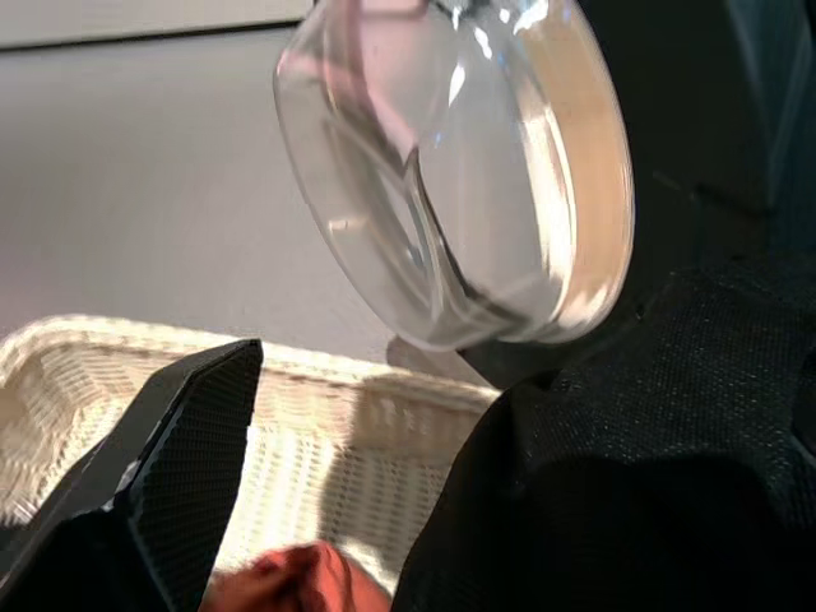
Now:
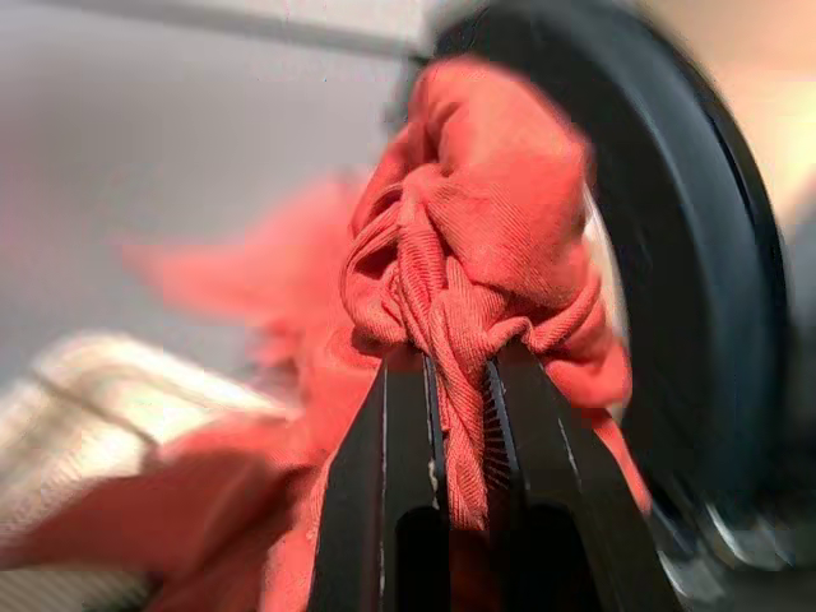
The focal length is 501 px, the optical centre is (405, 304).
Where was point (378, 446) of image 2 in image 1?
on the gripper
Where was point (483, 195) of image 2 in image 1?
out of view
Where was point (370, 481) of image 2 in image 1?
on the gripper
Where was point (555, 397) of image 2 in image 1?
on the gripper
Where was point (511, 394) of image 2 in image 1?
on the gripper
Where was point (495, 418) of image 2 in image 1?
on the gripper
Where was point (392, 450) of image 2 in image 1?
on the gripper
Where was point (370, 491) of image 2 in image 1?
on the gripper
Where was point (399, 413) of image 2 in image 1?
on the gripper
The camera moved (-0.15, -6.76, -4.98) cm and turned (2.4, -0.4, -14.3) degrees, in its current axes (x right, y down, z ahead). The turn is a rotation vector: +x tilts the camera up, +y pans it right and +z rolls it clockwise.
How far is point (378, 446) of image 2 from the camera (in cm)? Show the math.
Match in image 1: it moves with the camera, so can't triangulate
Depth ≈ 7.6 cm
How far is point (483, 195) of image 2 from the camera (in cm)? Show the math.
Match in image 1: out of view, so can't triangulate
Depth ≈ 10.6 cm
